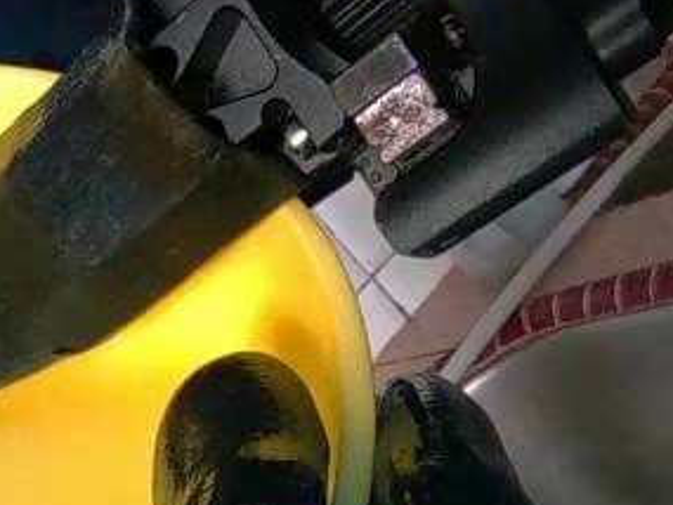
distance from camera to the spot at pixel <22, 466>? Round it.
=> The spot at pixel <22, 466> sits about 14 centimeters away.
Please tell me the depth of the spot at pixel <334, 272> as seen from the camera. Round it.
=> Somewhere near 10 centimeters.
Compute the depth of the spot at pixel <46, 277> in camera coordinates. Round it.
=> Somewhere near 12 centimeters.
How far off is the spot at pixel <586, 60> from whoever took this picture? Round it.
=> Approximately 9 centimeters.
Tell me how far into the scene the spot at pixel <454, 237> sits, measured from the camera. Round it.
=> It's 11 centimeters away.
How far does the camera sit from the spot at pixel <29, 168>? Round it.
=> The depth is 12 centimeters.
